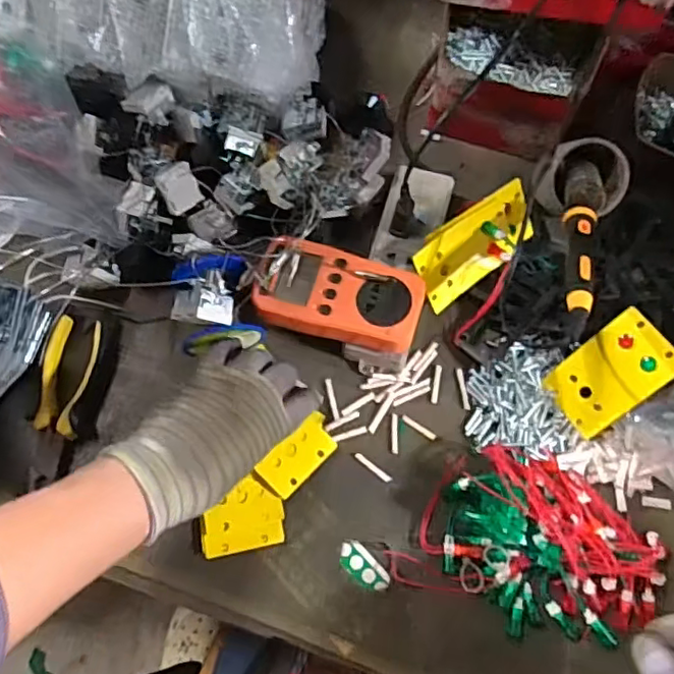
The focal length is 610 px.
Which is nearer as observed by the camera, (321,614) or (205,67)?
(321,614)

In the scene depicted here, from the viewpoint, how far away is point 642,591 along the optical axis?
0.449 meters

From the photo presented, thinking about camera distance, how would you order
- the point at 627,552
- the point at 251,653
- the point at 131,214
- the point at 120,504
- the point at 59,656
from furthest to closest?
1. the point at 59,656
2. the point at 251,653
3. the point at 131,214
4. the point at 627,552
5. the point at 120,504

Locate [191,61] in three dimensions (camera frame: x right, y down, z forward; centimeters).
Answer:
(-11.9, -22.6, 50.2)

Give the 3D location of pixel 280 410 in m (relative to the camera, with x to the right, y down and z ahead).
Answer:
(-0.040, 0.052, 0.432)

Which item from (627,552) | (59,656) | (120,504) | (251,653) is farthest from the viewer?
(59,656)

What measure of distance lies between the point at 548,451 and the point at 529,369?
0.068 m

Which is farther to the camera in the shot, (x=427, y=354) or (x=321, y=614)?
(x=427, y=354)

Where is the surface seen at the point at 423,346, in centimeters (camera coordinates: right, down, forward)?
(7.3, 0.8, 52.3)

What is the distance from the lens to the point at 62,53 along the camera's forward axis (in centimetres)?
50.9

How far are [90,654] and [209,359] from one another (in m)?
0.944

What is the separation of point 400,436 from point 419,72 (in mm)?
360

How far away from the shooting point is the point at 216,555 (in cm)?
45.7

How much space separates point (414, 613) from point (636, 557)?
16.4 cm

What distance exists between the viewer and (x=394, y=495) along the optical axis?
19.00 inches

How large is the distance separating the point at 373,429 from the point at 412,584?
0.121 meters

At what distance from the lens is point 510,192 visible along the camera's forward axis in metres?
0.514

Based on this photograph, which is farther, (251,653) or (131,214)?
(251,653)

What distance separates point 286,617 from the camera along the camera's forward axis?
45.0 centimetres

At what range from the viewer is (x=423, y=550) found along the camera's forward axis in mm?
464

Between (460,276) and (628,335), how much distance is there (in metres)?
0.139

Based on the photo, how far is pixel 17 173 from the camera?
1.553 ft

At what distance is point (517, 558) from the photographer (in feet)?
1.477
